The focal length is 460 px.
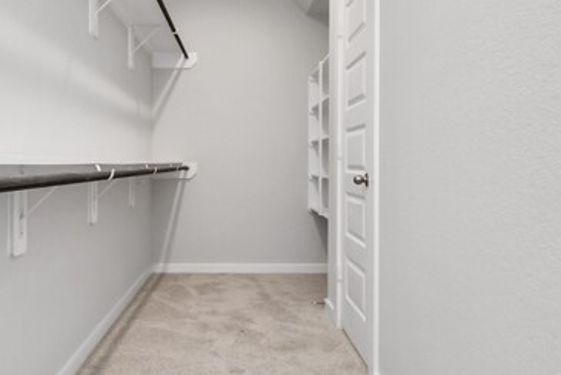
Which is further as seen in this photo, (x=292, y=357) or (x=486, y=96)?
(x=292, y=357)

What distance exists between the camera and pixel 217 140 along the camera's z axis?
3.71 m

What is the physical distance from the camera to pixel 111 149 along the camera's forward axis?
2448mm

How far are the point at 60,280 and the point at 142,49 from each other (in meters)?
1.99

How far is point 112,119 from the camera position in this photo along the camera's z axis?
2.46 meters

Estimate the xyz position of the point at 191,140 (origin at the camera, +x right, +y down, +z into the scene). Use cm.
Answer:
(-74, -39, 369)

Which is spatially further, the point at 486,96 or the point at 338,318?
the point at 338,318

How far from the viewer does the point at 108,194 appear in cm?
244

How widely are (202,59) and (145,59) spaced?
51 cm

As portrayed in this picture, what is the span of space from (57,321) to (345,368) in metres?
1.21

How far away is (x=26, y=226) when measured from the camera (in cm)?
141

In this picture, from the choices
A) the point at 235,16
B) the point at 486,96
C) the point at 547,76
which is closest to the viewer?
the point at 547,76

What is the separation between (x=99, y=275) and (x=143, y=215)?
113 cm

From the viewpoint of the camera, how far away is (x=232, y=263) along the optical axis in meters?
3.79

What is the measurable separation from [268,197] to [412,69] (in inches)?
95.2

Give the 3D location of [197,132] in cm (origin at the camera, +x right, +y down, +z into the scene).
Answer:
(-69, -45, 369)

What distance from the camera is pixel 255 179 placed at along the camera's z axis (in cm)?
376

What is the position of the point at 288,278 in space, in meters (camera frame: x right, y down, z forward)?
(0.05, 0.70, 3.65)

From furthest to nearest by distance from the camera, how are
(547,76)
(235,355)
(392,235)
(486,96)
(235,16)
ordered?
(235,16), (235,355), (392,235), (486,96), (547,76)

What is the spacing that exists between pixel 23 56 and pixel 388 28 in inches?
49.3

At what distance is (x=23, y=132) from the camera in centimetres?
138

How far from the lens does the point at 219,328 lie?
253 centimetres
